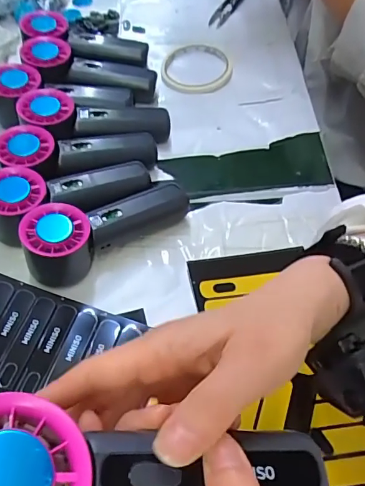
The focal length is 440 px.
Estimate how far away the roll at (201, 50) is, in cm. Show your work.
Endpoints: (161, 68), (232, 68)
Actual span ≈ 8.9 cm
Apparent span = 232 - 161 = 71 px
Distance = focal length * actual span / apparent span = 440 * 8.9 / 71 = 55.2 cm
